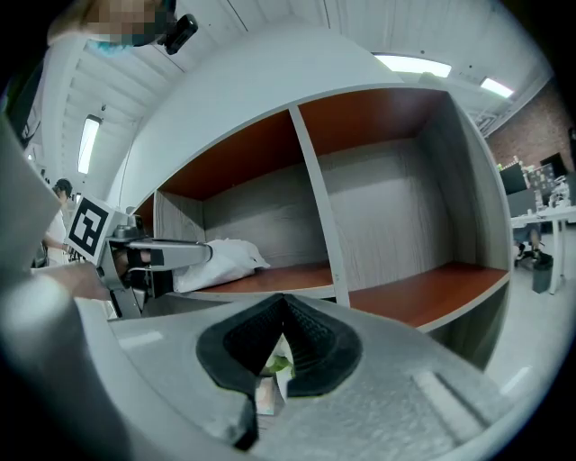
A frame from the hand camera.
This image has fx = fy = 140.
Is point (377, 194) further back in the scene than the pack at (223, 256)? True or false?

true

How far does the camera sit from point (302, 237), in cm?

25 cm

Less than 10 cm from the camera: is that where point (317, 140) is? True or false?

false

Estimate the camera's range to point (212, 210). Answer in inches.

12 in

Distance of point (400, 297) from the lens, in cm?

14 cm

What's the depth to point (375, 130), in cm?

18 cm

